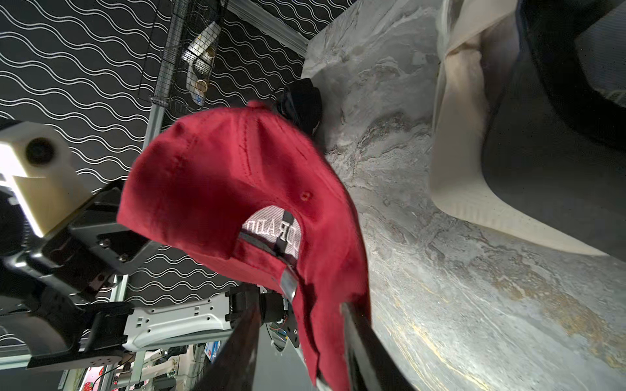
**Compared with the spot at pixel x=148, y=134, is the spot at pixel x=546, y=358 closer to the camera?
a) Yes
b) No**
a

**Distance of the spot at pixel x=221, y=13 from the lens?
a) 0.365 m
b) 0.594 m**
b

**Could you estimate how far the spot at pixel x=456, y=312 is from the camera?
a) 0.262 m
b) 0.513 m**
a

**what depth is the spot at pixel x=113, y=217 at
a) 1.429 m
b) 0.374 m
c) 0.191 m
d) 0.731 m**
c

